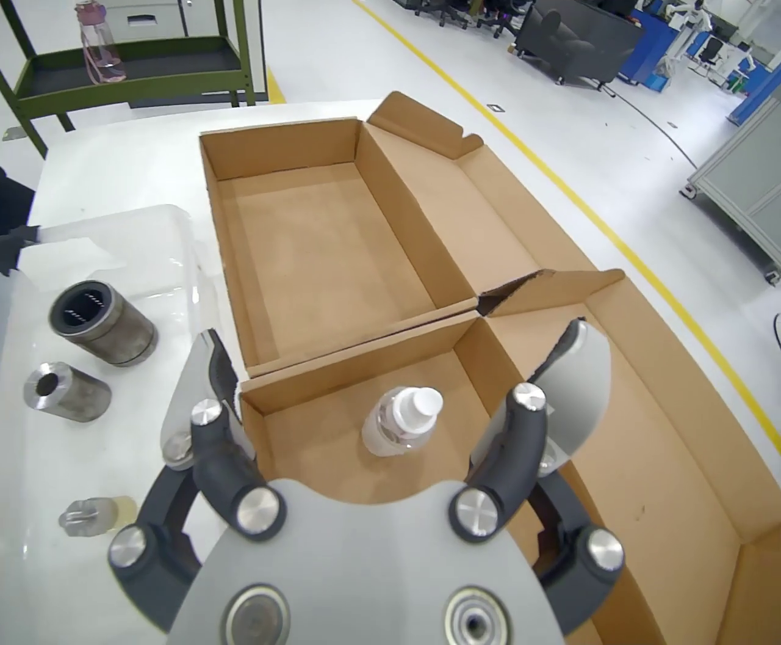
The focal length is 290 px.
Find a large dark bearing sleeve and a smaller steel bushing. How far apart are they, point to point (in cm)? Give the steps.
Large dark bearing sleeve: at (104, 324), depth ≈ 21.4 cm
Smaller steel bushing: at (66, 391), depth ≈ 20.3 cm
Gap across the image ≈ 5.5 cm
Depth gap = 21.4 - 20.3 = 1.1 cm
Total distance = sqrt(gap across the image^2 + depth gap^2) = sqrt(5.5^2 + 1.1^2) = 5.6 cm
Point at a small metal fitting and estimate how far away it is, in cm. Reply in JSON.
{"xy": [92, 515], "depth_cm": 17.3}
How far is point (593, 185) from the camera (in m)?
1.624
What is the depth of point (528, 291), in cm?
25.7
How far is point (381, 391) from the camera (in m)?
0.281
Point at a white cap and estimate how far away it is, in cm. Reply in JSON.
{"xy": [403, 422], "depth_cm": 16.1}
